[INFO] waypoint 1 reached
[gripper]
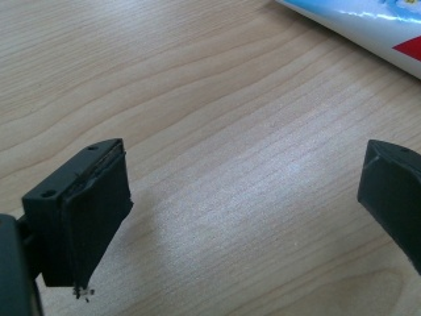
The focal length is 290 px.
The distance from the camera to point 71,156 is 12.8 cm.
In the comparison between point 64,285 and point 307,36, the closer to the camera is point 64,285.
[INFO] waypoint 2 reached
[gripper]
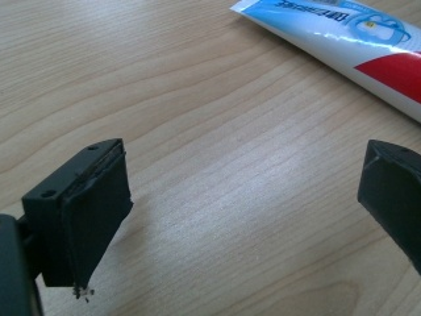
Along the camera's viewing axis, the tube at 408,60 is 12.5 cm out.
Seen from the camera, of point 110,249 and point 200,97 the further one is point 200,97.
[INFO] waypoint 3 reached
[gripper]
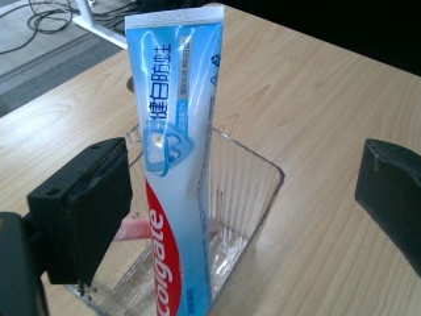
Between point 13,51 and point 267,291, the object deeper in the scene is point 13,51.
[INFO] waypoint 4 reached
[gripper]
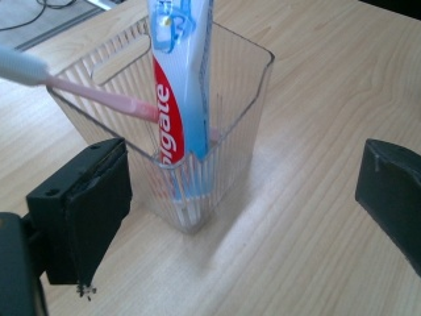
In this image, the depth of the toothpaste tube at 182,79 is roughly 18.2 cm.
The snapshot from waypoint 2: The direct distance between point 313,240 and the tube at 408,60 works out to 9.3 cm.
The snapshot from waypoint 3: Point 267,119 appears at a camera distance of 33.8 cm.
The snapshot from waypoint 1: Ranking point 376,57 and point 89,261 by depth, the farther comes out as point 376,57.
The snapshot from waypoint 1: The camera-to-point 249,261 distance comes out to 10.6 cm.
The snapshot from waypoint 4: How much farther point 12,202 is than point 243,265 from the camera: 3.8 cm.
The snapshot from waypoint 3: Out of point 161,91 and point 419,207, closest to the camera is point 419,207.
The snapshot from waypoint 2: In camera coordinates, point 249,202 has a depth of 12.1 cm.
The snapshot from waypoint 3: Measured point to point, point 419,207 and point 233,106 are 29.5 cm apart.
